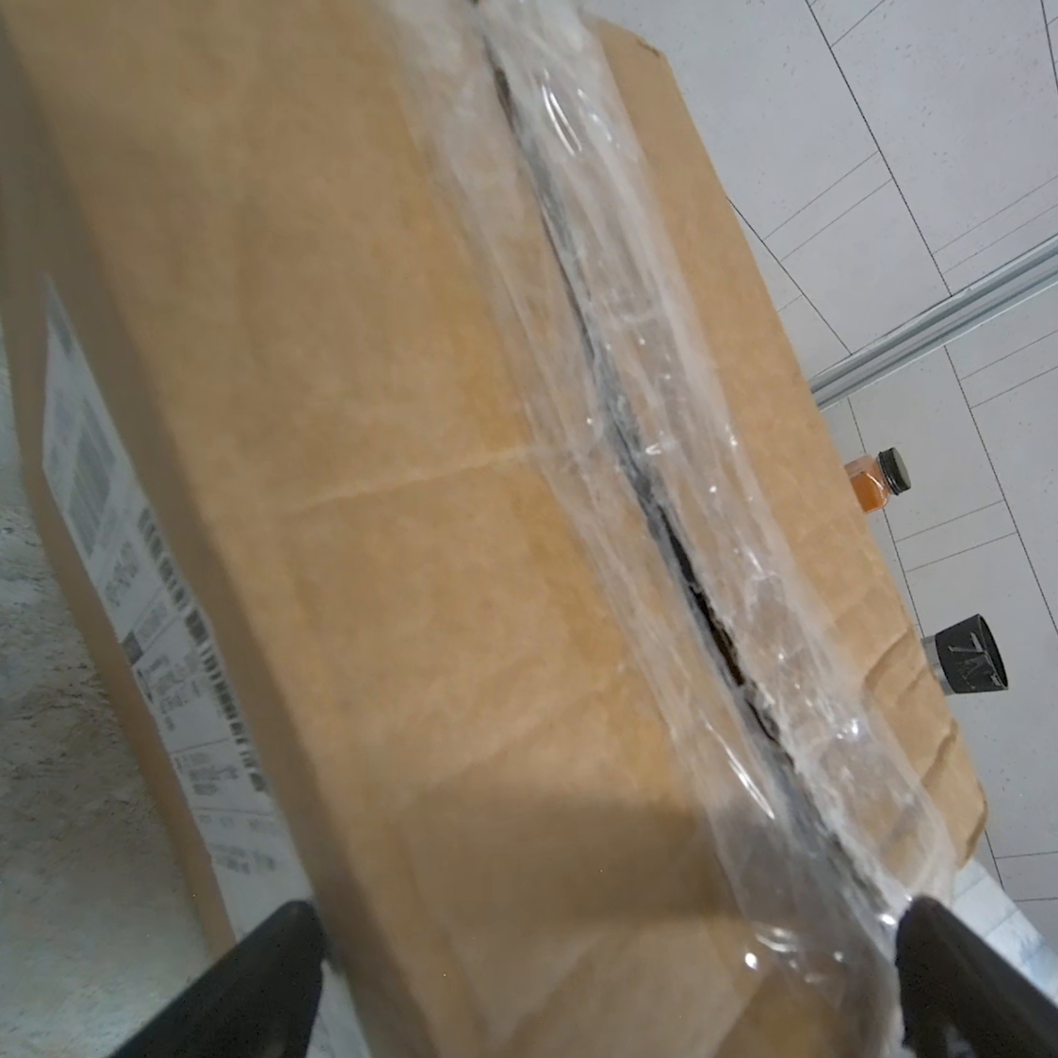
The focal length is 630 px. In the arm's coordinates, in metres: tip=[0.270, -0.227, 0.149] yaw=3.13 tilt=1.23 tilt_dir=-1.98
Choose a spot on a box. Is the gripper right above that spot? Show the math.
Box: pixel (383, 700)
Spot straight below the gripper: (602, 936)
Gap right in the image ≈ -0.041 m
Gap up in the image ≈ 0.023 m
Image right, in the arm's axes = (cos(yaw), sin(yaw)) = (cos(3.13), sin(3.13)) = (-1.000, 0.012)
Image up, in the arm's axes = (-sin(yaw), cos(yaw)) = (-0.012, -1.000)
Move = gap right × image right + gap up × image up = -0.041 × (-1.000, 0.012) + 0.023 × (-0.012, -1.000) = (0.041, -0.023) m
Target = tip + move = (0.270, -0.227) + (0.041, -0.023) = (0.311, -0.250) m
Length of the move = √(0.041² + (-0.023)²) = 0.047 m
Lined up (within 0.02 m)? 0.047 ≥ 0.02, so no
